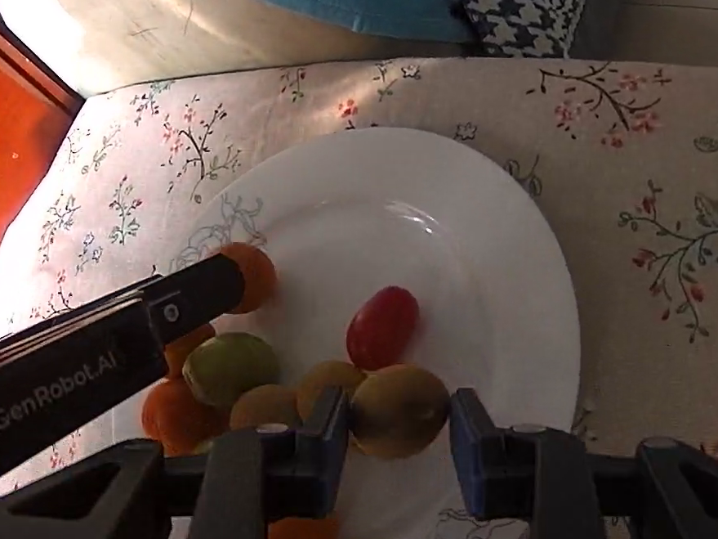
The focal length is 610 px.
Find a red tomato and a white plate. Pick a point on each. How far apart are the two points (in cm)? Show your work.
Red tomato: at (377, 338), depth ≈ 20.3 cm
White plate: at (354, 213), depth ≈ 25.1 cm
Offset across the image ≈ 4.7 cm
Depth offset = 25.1 − 20.3 = 4.8 cm
Distance = √(offset across the image² + depth offset²) = √(4.7² + 4.8²) = 6.7 cm
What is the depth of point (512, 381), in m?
0.186
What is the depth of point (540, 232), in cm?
19.9
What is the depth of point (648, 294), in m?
0.189
